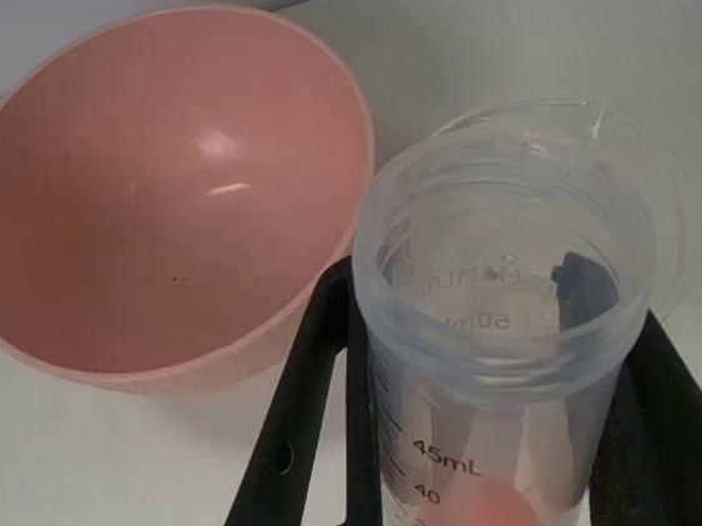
### Estimate how far from the lens the tube near (486, 414) is. Report lengths in centimetres. No need to be exact.
9cm

### Distance between the spot at (175, 297) and the tube near (486, 414) please
Report lengths in centimetres. No need to be exact.
26cm

### How much is the distance from the spot at (76, 59) to the spot at (253, 382), in centimetres? No need to be exact.
14cm

### Check: the spot at (253, 382) nearer than 13cm to camera?
no

### At what distance from the camera does the spot at (76, 59) appear, in centimetres? No need to be exact.
32cm

### Depth reading at the spot at (258, 296), in centimetres? No need to be exact.
33cm

### Find the depth of the spot at (175, 297). Report lengths in centimetres. No need to be exact.
34cm

